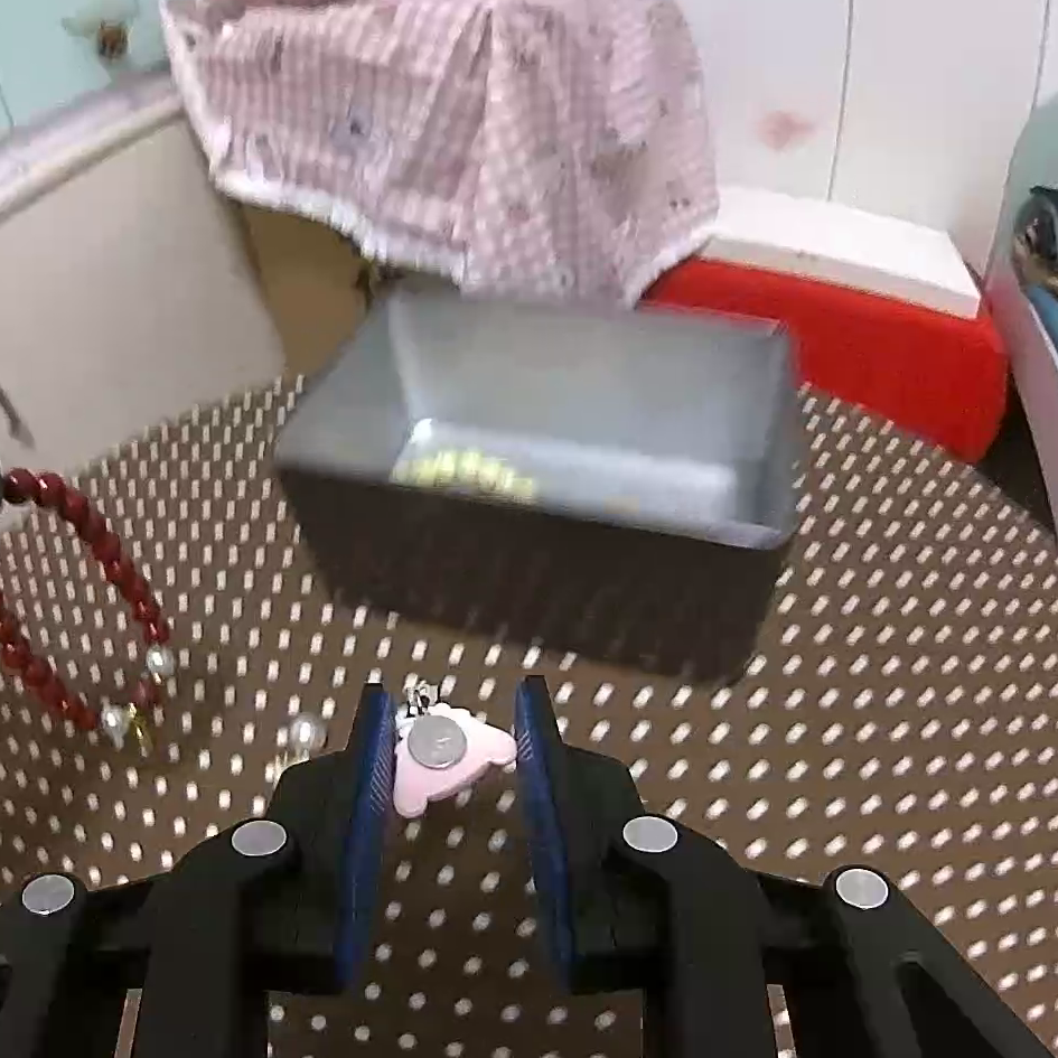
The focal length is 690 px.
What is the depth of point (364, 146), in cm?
70.2
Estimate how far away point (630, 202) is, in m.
0.952
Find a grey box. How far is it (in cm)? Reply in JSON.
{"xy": [656, 431], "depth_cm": 24.9}
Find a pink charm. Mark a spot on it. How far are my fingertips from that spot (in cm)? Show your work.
Where the fingertips would meet: at (454, 733), depth ~ 12.9 cm
Pink charm: at (445, 745), depth ~ 11.9 cm
Forward = object depth - fingertip depth = 11.9 - 12.9 = -1.0 cm
Right of the fingertips ~ -0.2 cm
Down from the fingertips ~ -0.1 cm
Distance = sqrt(forward**2 + right**2 + down**2) = sqrt((-1.0)**2 + (-0.2)**2 + (-0.1)**2) = 1.0 cm
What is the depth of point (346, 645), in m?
0.228
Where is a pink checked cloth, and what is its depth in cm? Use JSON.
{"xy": [494, 118], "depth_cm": 60.7}
